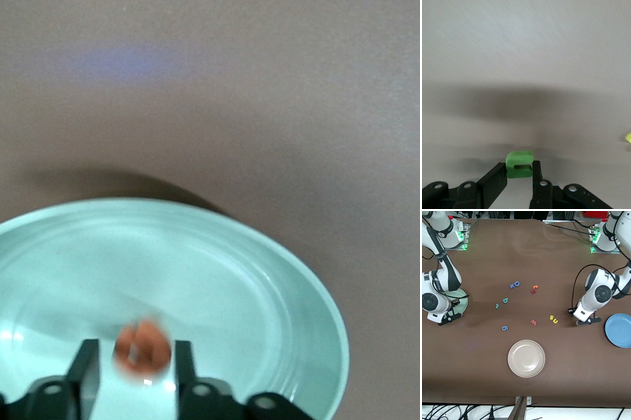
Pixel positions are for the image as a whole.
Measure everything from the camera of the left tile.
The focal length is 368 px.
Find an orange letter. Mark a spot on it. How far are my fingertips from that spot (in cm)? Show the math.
Where the fingertips would meet: at (138, 362), depth ≈ 16.4 cm
Orange letter: at (142, 352), depth ≈ 15.5 cm
Ahead = object depth - fingertip depth = 15.5 - 16.4 = -0.9 cm
Right of the fingertips ≈ 0.2 cm
Down from the fingertips ≈ -0.8 cm
Distance = √(ahead² + right² + down²) = √((-0.9)² + 0.2² + (-0.8)²) = 1.2 cm
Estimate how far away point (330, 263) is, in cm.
16.7
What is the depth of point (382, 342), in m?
0.190
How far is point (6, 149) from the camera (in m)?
0.141
